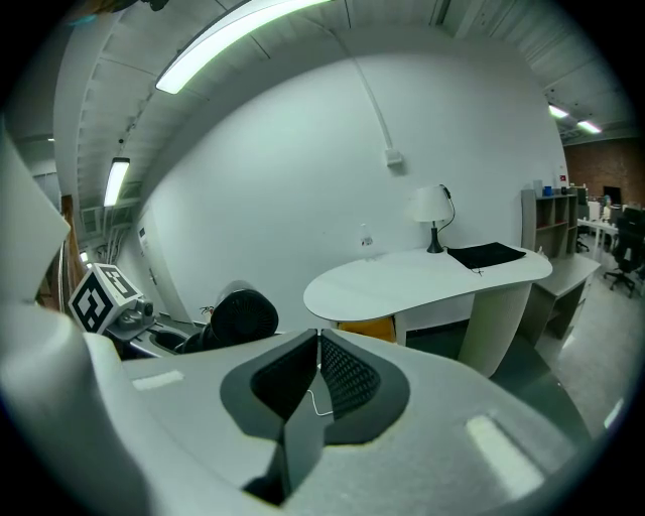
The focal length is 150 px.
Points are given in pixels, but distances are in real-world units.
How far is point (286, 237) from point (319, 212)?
0.988 ft

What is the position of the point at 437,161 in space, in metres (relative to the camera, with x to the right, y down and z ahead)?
(0.694, -0.564, 0.687)

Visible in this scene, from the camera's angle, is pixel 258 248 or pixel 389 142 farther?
pixel 258 248

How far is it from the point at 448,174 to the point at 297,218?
3.291ft

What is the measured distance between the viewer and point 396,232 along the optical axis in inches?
34.48

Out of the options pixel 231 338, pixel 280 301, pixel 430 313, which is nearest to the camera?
pixel 231 338

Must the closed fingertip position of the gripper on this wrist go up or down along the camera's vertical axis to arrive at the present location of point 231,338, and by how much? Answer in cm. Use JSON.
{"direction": "down", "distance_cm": 3.0}

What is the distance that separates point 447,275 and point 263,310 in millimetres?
674

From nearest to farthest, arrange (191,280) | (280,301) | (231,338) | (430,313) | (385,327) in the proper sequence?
(231,338), (385,327), (430,313), (280,301), (191,280)

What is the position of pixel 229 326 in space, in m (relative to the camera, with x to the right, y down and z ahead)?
(-0.091, 0.069, 0.131)

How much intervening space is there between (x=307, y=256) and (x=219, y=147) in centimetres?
121.1

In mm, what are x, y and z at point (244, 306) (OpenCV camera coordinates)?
(-76, 50, 139)

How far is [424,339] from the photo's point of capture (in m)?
1.00

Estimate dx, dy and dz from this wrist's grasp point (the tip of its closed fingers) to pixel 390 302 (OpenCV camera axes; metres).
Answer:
(0.242, 0.102, 0.371)

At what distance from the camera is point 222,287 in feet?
4.68

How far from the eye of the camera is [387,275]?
2.187 feet

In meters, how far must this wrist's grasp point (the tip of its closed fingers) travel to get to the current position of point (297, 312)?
1.23

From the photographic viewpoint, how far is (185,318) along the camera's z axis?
1.99 meters

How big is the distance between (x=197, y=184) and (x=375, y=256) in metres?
1.70

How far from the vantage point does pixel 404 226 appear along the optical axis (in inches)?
33.57

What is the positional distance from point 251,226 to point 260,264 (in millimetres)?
316

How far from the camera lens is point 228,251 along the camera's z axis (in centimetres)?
125.6

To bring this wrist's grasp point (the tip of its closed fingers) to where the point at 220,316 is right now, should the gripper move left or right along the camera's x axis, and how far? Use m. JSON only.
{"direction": "left", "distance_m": 0.091}

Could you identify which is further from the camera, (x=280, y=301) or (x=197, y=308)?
(x=197, y=308)

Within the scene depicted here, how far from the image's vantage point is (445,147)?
2.112 ft

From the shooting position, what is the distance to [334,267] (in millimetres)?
1042
